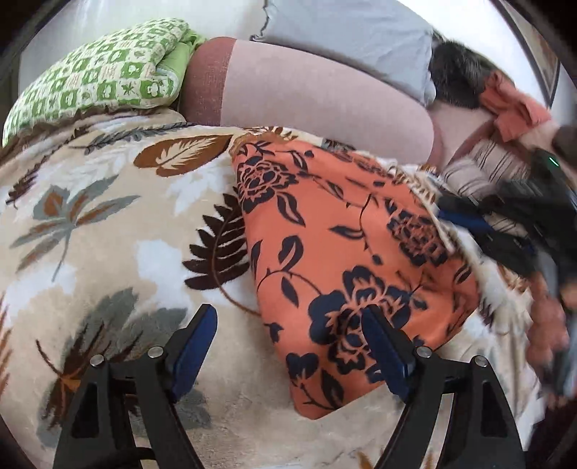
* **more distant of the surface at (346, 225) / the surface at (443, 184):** surface at (443, 184)
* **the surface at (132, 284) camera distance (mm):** 140
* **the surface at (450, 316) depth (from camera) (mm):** 140
